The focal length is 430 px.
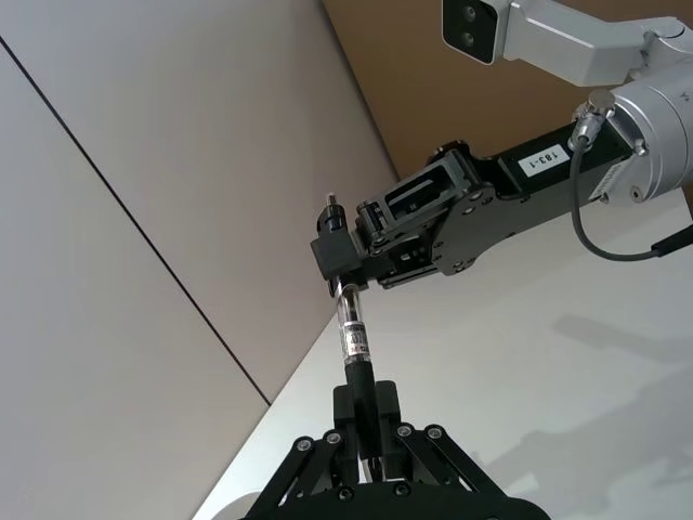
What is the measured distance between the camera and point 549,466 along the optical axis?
0.351 m

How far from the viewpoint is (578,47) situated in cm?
23.0

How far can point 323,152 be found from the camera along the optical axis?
0.765 meters

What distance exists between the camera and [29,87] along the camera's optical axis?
419 mm

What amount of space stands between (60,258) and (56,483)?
0.210 meters

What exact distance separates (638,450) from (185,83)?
2.043 ft

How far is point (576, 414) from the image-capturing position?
37.9 cm

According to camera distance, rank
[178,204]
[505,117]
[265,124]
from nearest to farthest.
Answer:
[178,204] → [265,124] → [505,117]

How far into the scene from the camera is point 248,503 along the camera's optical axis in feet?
1.028

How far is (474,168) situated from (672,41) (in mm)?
135

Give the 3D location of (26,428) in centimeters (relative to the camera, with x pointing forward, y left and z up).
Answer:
(37.9, 28.9, -15.6)

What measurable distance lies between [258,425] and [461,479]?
49.1 cm

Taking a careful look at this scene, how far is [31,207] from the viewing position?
40.8 cm

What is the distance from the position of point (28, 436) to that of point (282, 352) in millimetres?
313

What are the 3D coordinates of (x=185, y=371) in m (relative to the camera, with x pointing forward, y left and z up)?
(0.505, 0.193, -0.139)

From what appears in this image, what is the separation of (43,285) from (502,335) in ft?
1.612

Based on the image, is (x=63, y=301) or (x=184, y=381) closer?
(x=63, y=301)

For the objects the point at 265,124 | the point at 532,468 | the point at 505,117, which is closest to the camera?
the point at 532,468

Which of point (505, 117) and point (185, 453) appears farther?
point (505, 117)

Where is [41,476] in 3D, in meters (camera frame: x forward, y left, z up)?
(0.382, 0.277, -0.200)

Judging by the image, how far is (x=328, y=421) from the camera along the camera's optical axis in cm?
51.6

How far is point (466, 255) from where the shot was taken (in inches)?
8.68

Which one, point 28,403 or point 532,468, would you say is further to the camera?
point 28,403
